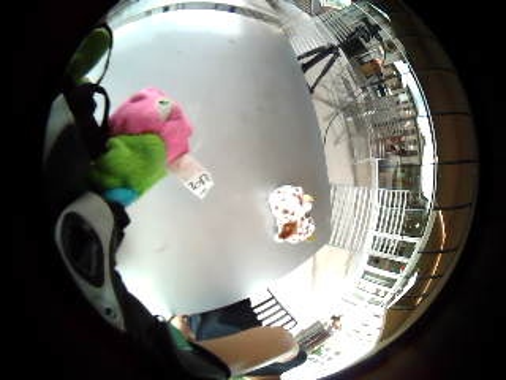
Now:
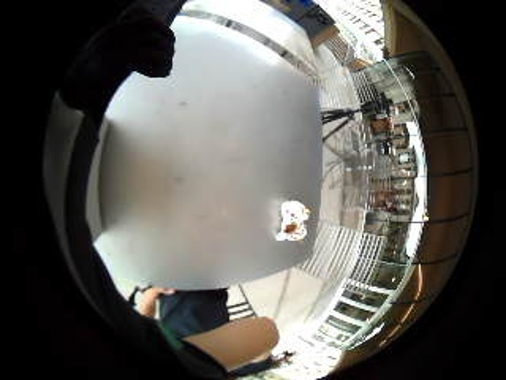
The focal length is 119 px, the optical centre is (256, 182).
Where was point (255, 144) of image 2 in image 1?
[206, 117]
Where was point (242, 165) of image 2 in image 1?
[196, 154]
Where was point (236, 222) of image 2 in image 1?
[218, 232]
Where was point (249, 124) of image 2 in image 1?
[189, 93]
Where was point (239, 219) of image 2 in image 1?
[221, 227]
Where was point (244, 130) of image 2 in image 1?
[183, 104]
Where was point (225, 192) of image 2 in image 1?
[185, 201]
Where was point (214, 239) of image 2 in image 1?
[199, 260]
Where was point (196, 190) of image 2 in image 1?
[149, 213]
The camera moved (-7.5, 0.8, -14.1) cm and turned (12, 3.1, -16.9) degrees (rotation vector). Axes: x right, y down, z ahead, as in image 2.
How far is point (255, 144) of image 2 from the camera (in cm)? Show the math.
Same point in image 1: (206, 117)
Lens distortion: too large to triangulate
Depth by eye ≈ 38.2 cm
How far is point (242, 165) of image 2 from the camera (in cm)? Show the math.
Same point in image 1: (196, 154)
Lens distortion: too large to triangulate
Depth by eye ≈ 36.4 cm
